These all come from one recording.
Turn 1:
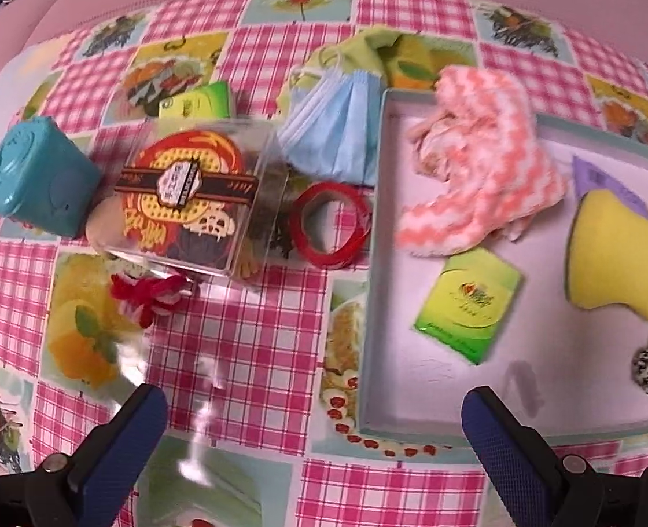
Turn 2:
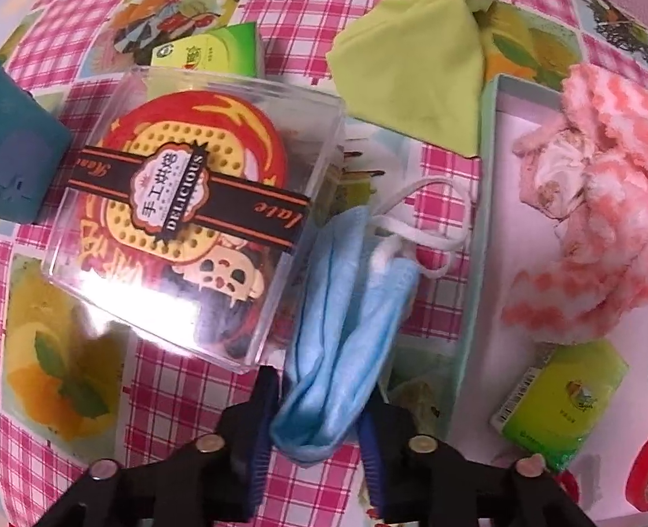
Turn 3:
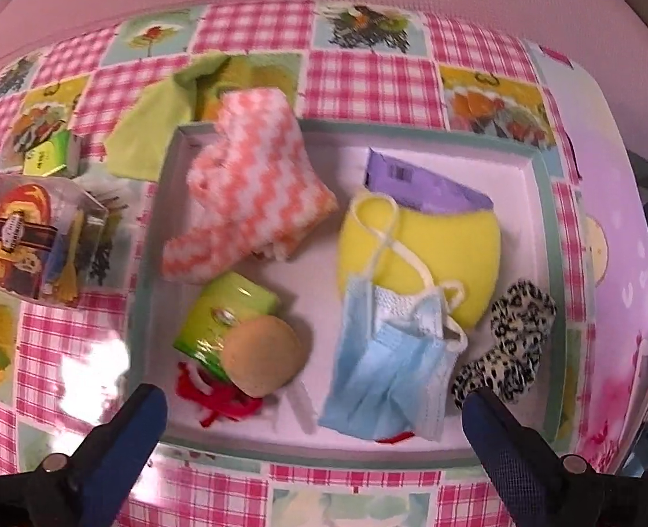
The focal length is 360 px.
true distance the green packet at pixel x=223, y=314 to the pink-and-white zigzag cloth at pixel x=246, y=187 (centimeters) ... 8.1
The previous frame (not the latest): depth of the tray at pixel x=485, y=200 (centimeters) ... 13.9
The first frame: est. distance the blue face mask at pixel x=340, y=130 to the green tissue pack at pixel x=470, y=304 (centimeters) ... 14.2
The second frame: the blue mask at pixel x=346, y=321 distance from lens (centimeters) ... 10.8
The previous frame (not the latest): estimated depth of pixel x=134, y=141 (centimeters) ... 11.2
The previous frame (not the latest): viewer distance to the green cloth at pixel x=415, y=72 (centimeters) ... 16.8
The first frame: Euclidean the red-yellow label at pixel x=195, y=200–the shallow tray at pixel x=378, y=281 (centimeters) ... 12.0
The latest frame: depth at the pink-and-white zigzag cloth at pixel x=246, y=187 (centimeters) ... 18.7
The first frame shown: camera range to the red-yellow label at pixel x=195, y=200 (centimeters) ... 19.0
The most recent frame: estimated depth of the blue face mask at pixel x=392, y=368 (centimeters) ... 18.1
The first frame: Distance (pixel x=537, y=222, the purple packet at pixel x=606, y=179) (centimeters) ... 7.7
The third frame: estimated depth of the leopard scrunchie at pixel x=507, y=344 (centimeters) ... 18.4
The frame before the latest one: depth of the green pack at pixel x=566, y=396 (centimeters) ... 12.2
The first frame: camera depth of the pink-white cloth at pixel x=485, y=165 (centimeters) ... 17.8
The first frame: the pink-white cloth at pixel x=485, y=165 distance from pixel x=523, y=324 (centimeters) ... 10.9
